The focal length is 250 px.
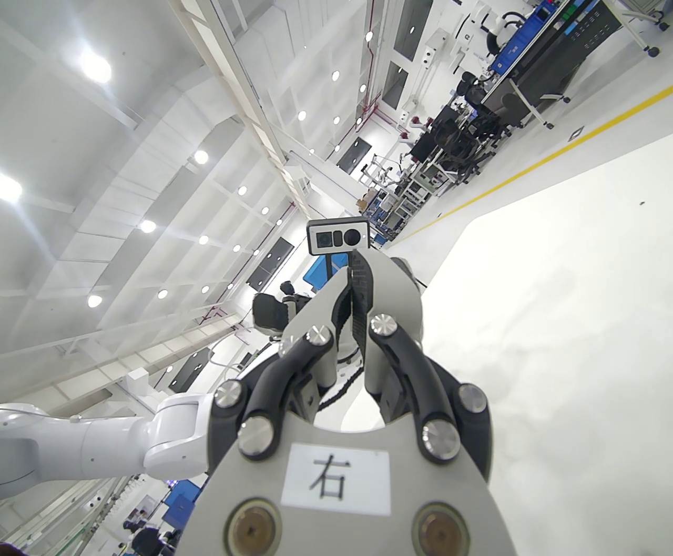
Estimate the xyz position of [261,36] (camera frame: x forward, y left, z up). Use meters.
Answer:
(2.908, 0.955, 2.827)

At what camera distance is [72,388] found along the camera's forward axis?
3.701 meters

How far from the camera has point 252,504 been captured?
4.9 centimetres

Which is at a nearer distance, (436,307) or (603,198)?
(603,198)

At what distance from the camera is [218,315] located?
257.44 inches

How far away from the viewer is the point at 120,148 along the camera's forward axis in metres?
2.636

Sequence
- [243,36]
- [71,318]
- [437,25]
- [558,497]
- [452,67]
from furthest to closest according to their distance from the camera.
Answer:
1. [437,25]
2. [452,67]
3. [71,318]
4. [243,36]
5. [558,497]

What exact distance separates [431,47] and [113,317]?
774.8cm

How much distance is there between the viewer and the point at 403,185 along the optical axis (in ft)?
19.006

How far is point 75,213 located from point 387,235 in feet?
18.138

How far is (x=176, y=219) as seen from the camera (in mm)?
4066

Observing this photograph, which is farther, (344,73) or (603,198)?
(344,73)

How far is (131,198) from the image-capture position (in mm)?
2971

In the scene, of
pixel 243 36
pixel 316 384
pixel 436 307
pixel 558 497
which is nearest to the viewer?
pixel 316 384

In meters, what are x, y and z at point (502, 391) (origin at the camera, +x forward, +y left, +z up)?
(0.249, -0.165, -0.124)

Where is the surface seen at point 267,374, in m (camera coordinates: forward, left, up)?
(0.073, 0.021, -0.031)

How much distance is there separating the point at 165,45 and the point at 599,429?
12.477 feet

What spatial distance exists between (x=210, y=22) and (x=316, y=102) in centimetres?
320.0

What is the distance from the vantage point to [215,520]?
1.82 inches

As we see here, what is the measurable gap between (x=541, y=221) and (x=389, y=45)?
7.172 meters

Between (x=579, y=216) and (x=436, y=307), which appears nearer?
(x=579, y=216)

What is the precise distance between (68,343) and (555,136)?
6.661 meters

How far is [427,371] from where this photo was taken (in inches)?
2.85
